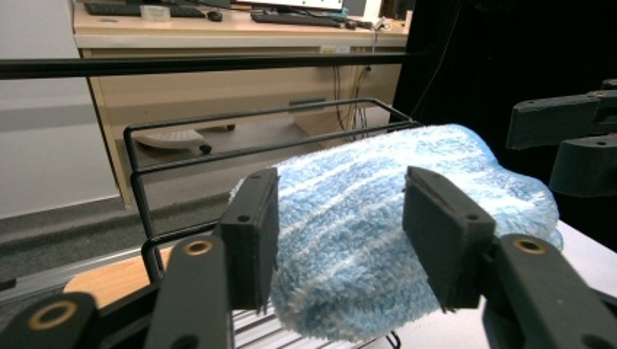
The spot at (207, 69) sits 953 mm from the camera.
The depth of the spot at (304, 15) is 1636 mm.
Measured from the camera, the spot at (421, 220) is 91 mm away.
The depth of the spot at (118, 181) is 1311 mm.
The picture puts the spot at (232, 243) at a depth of 73 mm.
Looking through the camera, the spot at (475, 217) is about 73 mm away.
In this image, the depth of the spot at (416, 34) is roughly 1348 mm.
